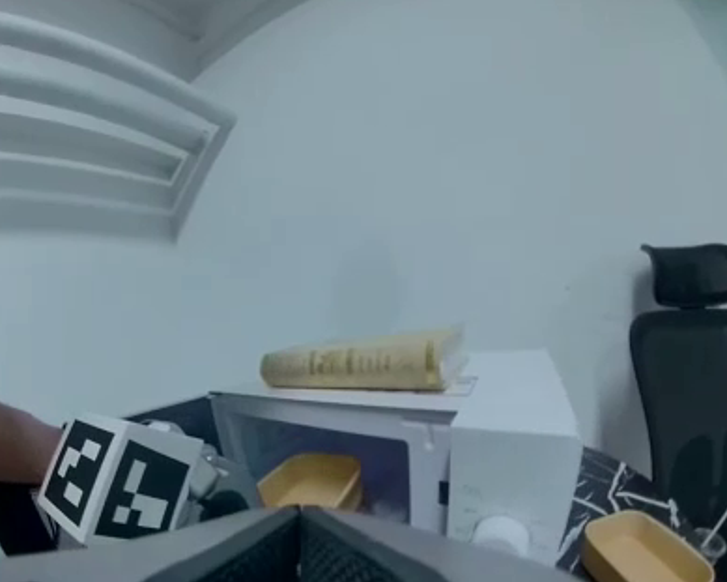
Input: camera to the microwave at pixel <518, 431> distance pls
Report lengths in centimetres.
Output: The microwave at pixel <518, 431> sits about 14.8 centimetres away.
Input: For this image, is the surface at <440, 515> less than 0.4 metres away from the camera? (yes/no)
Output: yes
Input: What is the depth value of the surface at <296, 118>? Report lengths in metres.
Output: The camera is 1.012 metres from the surface at <296, 118>.
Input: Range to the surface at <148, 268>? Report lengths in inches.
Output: About 42.7 inches.
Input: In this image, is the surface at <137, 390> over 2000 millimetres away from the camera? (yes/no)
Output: no
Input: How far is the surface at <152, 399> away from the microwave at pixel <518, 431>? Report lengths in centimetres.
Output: Somewhere around 133.0 centimetres.
